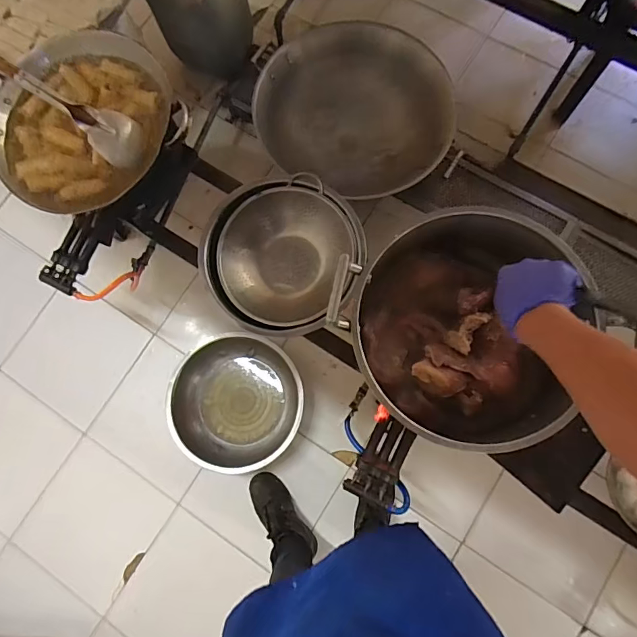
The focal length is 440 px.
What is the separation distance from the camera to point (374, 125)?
4.963 ft

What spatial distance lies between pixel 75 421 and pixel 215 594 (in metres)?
0.685

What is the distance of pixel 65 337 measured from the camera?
1.442 meters

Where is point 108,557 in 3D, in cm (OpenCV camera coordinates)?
(-63.5, 72.3, 132.7)

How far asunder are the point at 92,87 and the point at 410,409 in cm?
108.2

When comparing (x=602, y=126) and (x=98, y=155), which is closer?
(x=98, y=155)

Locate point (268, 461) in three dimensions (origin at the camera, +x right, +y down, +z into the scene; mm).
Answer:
(-150, 426, 1307)

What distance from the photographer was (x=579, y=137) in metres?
1.431

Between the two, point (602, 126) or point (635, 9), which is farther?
point (602, 126)

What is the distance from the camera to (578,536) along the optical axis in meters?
1.238

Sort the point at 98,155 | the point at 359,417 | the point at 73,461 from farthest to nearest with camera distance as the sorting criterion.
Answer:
the point at 73,461
the point at 359,417
the point at 98,155

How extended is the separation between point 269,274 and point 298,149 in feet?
1.775

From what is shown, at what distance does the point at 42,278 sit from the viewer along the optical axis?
1.172 meters

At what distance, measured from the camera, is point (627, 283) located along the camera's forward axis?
1386 millimetres

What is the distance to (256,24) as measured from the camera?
1575 mm

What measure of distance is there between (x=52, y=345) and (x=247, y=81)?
44.32 inches

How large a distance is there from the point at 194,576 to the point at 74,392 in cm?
69.0

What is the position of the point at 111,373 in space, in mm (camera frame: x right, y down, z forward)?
(-677, 179, 1429)

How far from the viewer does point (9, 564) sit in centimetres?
133.3

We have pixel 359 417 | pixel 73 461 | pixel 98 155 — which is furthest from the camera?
pixel 73 461

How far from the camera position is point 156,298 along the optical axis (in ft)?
4.711

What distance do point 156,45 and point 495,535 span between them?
1.852 metres

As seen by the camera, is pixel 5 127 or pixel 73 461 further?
pixel 73 461
